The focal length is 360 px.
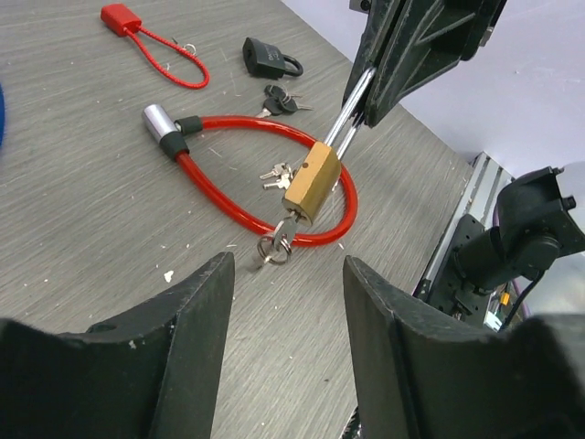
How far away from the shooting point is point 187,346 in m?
0.075

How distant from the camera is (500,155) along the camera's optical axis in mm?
656

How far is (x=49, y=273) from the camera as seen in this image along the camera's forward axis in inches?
10.23

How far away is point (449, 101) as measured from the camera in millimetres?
644

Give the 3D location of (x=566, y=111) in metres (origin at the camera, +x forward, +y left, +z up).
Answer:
(0.567, -0.438, 0.176)

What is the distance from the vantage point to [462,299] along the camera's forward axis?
0.411m

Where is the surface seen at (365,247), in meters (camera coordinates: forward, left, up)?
(0.409, -0.083, -0.030)

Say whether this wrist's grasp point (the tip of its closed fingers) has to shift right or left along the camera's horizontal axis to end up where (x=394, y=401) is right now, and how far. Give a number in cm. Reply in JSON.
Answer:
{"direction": "right", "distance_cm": 2.2}

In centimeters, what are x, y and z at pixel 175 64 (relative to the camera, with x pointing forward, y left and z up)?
(43.8, 14.5, 19.3)

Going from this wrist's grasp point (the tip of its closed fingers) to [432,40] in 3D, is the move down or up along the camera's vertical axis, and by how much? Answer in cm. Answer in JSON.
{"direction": "up", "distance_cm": 10.6}

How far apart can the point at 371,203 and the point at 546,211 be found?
0.604 feet

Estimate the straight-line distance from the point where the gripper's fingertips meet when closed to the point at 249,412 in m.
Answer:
0.175

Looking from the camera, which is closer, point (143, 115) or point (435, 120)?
point (143, 115)

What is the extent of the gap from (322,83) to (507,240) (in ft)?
1.151

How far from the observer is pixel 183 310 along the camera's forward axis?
3.37 inches

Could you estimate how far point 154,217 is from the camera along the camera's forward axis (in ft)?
1.047

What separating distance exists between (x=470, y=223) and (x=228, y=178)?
1.132 feet

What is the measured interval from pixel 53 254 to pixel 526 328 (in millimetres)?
309

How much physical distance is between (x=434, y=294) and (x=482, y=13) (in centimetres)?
30.2

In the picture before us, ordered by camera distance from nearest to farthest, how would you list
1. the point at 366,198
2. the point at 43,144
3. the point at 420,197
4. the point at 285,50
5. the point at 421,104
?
the point at 43,144
the point at 366,198
the point at 420,197
the point at 285,50
the point at 421,104

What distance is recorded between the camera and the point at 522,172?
65.3 centimetres

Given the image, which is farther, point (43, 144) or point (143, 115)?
point (143, 115)

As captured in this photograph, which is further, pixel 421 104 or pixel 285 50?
pixel 421 104

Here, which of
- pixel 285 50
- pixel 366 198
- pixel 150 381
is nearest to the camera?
pixel 150 381

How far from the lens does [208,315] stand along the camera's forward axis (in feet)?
0.311

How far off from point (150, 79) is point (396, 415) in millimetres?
434

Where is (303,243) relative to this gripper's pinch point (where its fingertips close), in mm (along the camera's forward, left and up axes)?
(216, -14, -6)
